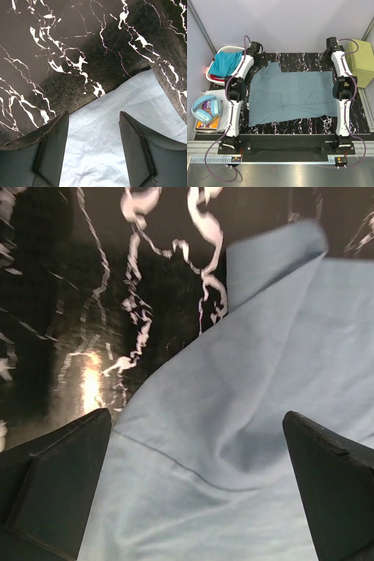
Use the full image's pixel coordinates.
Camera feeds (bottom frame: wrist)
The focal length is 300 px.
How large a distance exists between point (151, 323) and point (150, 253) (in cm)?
4.4

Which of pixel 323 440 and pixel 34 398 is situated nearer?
pixel 323 440

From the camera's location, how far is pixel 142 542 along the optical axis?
0.798 feet

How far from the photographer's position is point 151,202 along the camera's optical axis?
18.4 cm

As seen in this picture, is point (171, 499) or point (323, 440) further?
point (171, 499)

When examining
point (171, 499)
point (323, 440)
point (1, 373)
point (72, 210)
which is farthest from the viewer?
point (171, 499)

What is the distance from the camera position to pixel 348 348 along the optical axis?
21.5 cm

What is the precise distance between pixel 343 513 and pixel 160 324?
0.500 feet

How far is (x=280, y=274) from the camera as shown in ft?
0.64

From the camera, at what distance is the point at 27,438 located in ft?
0.71

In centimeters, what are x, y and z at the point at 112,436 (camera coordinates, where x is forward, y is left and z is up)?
(21.9, 5.3, -4.5)

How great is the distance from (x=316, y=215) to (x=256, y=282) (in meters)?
0.06

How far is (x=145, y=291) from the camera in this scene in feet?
0.65

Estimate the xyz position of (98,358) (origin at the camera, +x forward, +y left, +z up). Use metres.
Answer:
(0.206, 0.059, 0.010)

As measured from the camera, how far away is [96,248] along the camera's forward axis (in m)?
0.19

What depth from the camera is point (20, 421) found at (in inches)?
8.39

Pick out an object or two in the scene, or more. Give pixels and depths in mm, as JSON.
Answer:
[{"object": "marbled mat", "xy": [145, 304], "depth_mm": 199}, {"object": "grey-blue t-shirt", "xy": [263, 421], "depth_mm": 223}]

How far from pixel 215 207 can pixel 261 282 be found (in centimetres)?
5.4
